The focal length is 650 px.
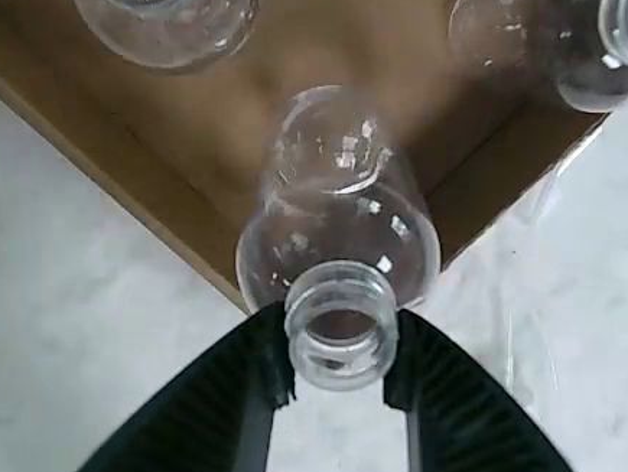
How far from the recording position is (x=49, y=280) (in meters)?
0.26

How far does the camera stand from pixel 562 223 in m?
0.25

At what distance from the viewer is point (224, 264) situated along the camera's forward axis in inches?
8.63

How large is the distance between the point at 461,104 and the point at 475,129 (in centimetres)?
1.1

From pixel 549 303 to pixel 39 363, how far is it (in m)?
0.21

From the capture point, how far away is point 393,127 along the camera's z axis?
0.802 feet

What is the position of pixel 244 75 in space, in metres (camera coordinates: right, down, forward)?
(-0.025, -0.058, 0.242)

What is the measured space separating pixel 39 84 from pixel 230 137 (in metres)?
0.06

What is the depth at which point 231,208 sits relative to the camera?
0.827 feet

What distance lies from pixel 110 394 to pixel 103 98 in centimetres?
11.7

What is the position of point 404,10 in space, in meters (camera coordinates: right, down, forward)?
(0.033, -0.081, 0.237)

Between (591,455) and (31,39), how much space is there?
10.85 inches

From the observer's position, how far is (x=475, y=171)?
0.24m

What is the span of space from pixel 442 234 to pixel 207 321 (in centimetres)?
10.4

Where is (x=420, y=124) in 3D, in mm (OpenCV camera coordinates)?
(40, -42, 245)

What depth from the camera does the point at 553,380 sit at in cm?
26.4

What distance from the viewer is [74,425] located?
275mm

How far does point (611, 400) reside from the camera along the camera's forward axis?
26.7cm
